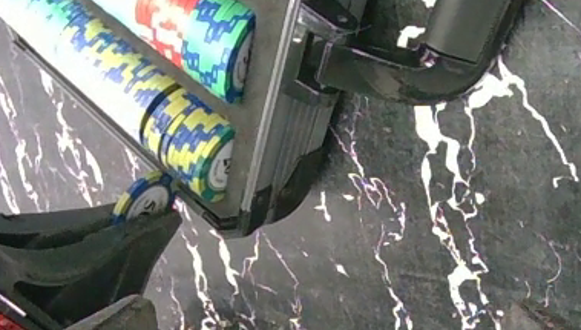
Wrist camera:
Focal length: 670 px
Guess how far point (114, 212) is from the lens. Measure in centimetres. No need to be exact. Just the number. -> 30
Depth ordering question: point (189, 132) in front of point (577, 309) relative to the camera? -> No.
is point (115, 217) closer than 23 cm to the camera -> No.
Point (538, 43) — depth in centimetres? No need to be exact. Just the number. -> 23
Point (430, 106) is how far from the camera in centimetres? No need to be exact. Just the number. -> 27
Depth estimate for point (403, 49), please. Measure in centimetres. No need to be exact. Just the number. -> 25
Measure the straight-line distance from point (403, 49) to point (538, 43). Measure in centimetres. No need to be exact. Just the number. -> 5
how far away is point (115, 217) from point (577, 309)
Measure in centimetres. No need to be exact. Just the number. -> 20
